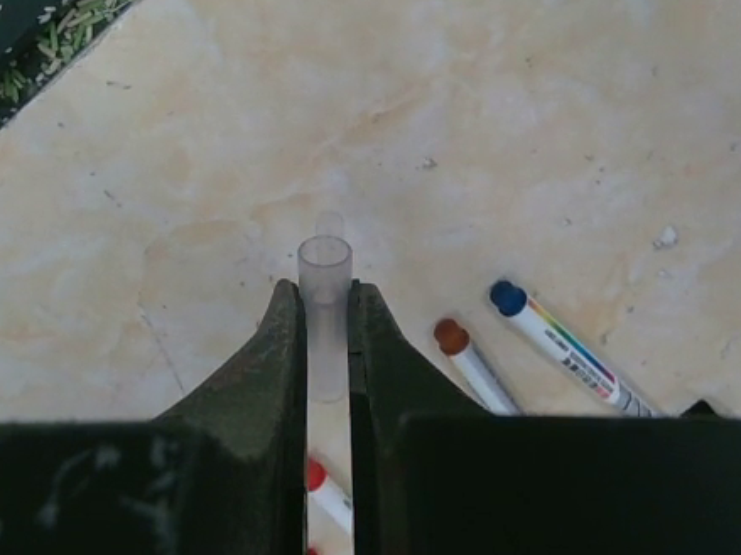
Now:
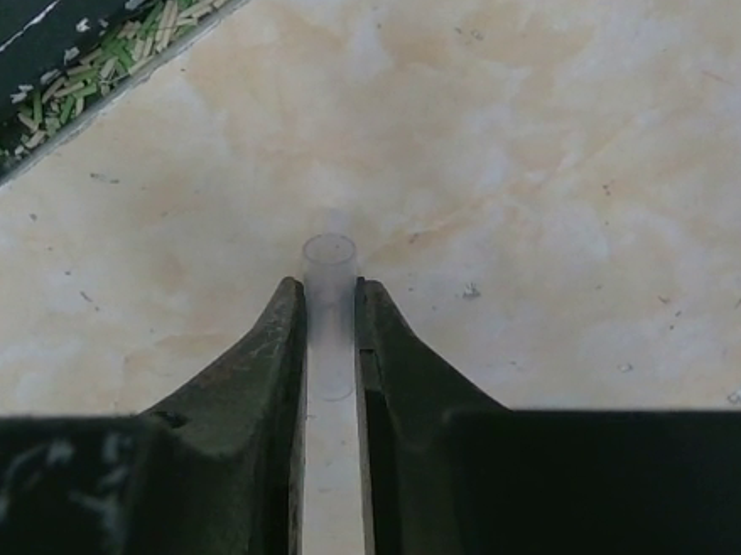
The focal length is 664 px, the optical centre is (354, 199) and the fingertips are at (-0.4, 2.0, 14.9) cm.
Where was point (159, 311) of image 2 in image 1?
[171, 202]
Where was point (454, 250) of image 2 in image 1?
[411, 126]
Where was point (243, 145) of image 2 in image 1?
[231, 47]
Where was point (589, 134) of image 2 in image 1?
[509, 15]
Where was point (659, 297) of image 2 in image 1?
[584, 155]
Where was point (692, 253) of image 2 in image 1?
[606, 114]
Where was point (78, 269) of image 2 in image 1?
[101, 169]
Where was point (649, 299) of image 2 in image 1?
[576, 158]
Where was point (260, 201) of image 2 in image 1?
[249, 95]
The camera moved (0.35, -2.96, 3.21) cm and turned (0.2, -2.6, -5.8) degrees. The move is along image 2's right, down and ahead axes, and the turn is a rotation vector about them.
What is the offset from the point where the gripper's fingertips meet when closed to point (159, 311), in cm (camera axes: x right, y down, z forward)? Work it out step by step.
In image 1: (171, 202)
Lens distortion: small
With the camera's turn undone = (171, 202) rotated by (-0.2, 2.6, 5.8) degrees = (204, 187)
Disparity in y = 187 - 311 = -124 px
Pixels from centre = 187 - 199 = -12 px
Depth = (focal length · move down - pixels from centre · move ahead) / disparity = (664 · (-2.96) - (-12) · 3.21) / (-124) = (-1965.44 - (-38.52)) / (-124) = -1926.92 / (-124) = 15.5 cm
Right of the camera = (x - centre x) · depth / focal length = (159 - 354) · 15.5 / 664 = -4.6 cm
Down from the camera = (y - centre y) · depth / focal length = (311 - 199) · 15.5 / 664 = 2.6 cm
From the fingertips = (right, down, depth) - fingertips = (-4.6, 2.6, 15.5) - (-0.4, 2.0, 14.9) = (-4.2, 0.6, 0.6) cm
Would closing now pinch that exact spot? maybe
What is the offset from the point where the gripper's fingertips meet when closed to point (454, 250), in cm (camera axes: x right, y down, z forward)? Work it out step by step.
In image 1: (411, 126)
Lens distortion: small
With the camera's turn undone = (411, 126) rotated by (-0.2, 2.6, 5.8) degrees = (448, 136)
Disparity in y = 136 - 250 = -114 px
Pixels from centre = 136 - 199 = -63 px
Depth = (focal length · move down - pixels from centre · move ahead) / disparity = (664 · (-2.96) - (-63) · 3.21) / (-114) = (-1965.44 - (-202.23)) / (-114) = -1763.21 / (-114) = 15.5 cm
Right of the camera = (x - centre x) · depth / focal length = (454 - 354) · 15.5 / 664 = 2.3 cm
Down from the camera = (y - centre y) · depth / focal length = (250 - 199) · 15.5 / 664 = 1.2 cm
From the fingertips = (right, down, depth) - fingertips = (2.3, 1.2, 15.5) - (-0.4, 2.0, 14.9) = (2.7, -0.8, 0.6) cm
Would closing now pinch that exact spot? maybe
